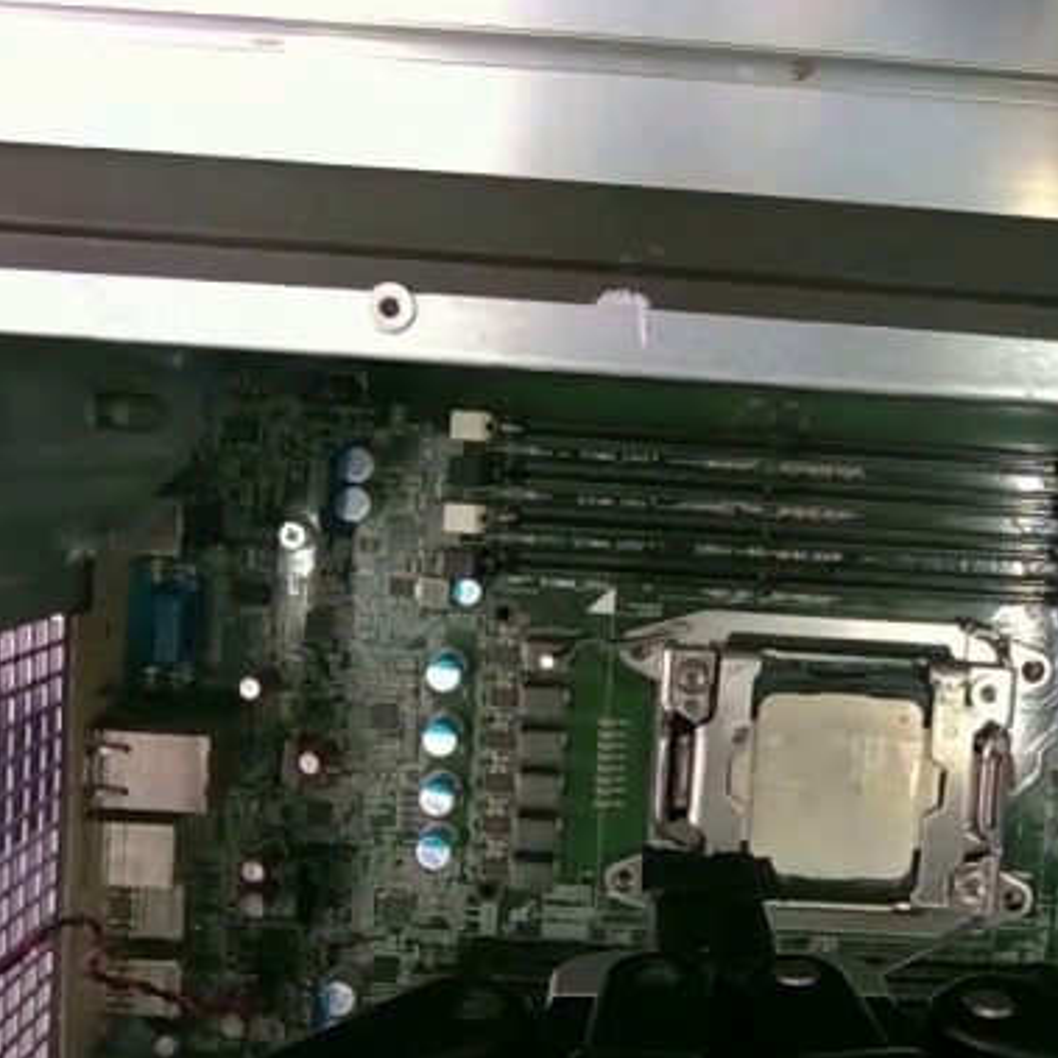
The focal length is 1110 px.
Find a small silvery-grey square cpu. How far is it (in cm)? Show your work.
Pixel: (844, 780)
Endpoints: (832, 881), (840, 694)
Apparent size = sqrt((840 - 832)^2 + (881 - 694)^2) = 187 px
True size: about 4.5 cm
Depth = focal length * true size / apparent size = 1110 * 4.5 / 187 = 26.7 cm
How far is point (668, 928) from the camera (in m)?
0.136
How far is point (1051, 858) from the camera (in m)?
0.270
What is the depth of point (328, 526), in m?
0.262
